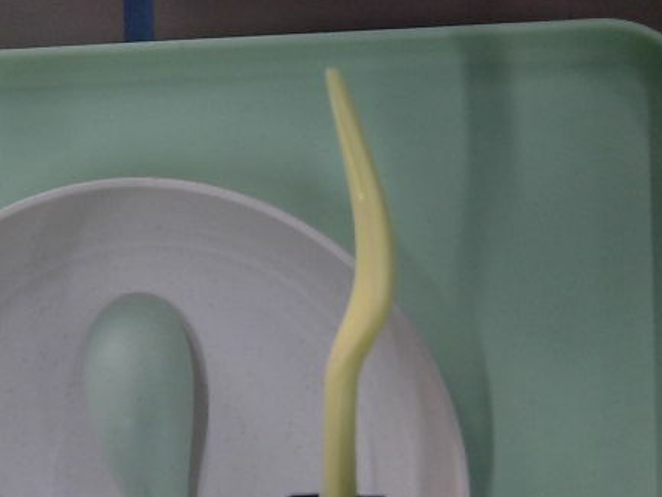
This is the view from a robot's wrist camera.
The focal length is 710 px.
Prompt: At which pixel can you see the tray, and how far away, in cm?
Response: [558, 224], 24.0 centimeters

